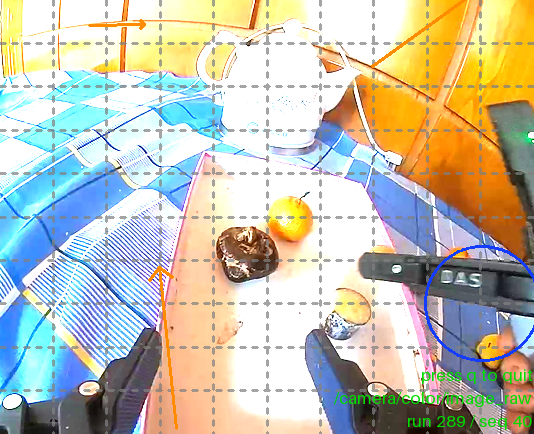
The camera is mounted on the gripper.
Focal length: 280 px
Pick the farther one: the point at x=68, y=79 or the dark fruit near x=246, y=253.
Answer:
The point at x=68, y=79.
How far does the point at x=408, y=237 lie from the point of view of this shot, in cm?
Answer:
33.4 centimetres.
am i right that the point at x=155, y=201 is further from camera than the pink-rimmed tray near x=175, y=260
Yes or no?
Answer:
Yes.
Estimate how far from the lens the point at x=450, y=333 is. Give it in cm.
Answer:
23.3 centimetres.
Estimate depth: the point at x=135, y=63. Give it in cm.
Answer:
63.0 centimetres.
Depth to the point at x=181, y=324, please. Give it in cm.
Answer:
16.8 centimetres.
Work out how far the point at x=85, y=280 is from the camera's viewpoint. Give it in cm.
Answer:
15.7 centimetres.
